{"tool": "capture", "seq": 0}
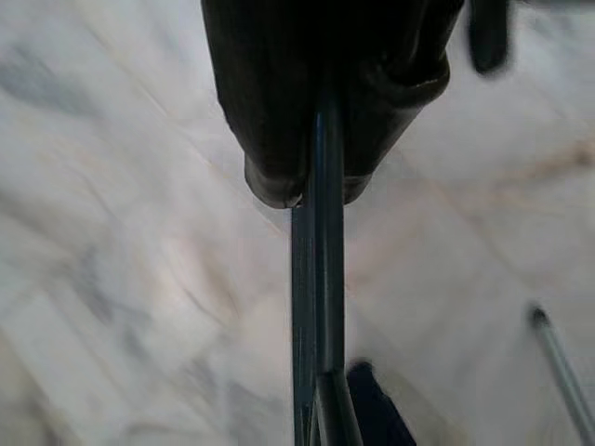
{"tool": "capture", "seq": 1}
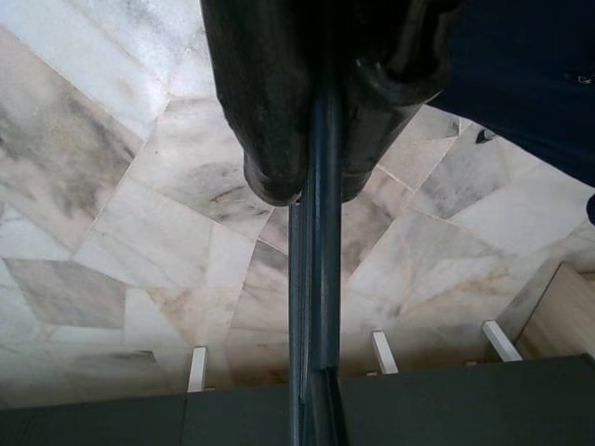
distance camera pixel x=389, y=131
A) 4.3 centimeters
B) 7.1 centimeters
B
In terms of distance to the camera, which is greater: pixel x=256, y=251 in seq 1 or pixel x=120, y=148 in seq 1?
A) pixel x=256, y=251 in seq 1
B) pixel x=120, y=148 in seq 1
A
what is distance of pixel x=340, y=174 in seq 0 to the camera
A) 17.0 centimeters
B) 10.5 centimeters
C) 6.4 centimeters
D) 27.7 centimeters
C
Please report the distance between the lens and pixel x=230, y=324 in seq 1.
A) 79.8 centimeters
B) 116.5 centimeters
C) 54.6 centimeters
B
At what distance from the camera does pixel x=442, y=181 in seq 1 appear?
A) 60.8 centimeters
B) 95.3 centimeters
B
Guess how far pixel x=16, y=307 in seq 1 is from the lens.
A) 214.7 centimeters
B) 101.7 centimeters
B
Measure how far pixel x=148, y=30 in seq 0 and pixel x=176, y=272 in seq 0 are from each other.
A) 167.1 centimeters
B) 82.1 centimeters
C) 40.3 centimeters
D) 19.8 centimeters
C
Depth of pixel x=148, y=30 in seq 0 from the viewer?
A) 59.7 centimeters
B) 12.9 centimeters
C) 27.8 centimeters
A
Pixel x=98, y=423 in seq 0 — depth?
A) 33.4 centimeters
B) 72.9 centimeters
B
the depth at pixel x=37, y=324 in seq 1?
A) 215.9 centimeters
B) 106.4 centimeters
B
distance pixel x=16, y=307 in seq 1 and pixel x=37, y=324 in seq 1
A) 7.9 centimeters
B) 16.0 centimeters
A
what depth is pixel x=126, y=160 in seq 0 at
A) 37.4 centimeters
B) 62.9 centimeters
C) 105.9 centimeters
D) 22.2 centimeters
B
